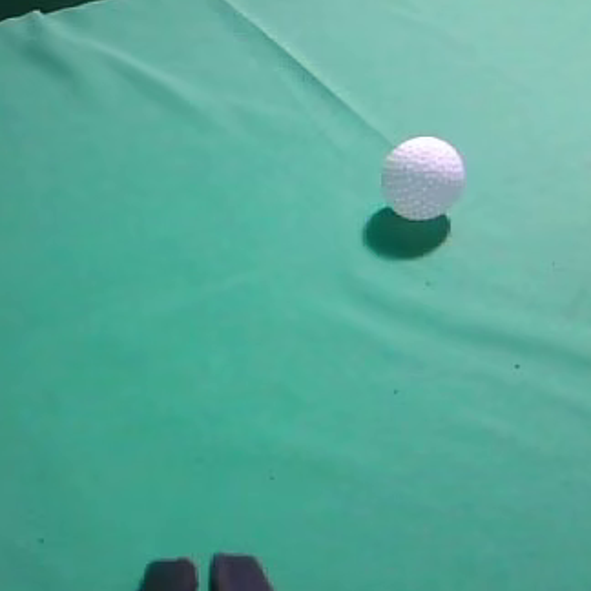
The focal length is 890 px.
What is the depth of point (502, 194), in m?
0.471
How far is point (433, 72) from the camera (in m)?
0.569
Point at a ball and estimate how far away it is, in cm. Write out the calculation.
Position in the image: (422, 166)
Opposite edges: (424, 137), (424, 219)
Size in pixels = 219 - 137 = 82 px
Real size ~ 3.9 cm
Distance from the camera = focal length * real size / size in pixels = 890 * 3.9 / 82 = 42.3 cm
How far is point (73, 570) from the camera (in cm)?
33.0
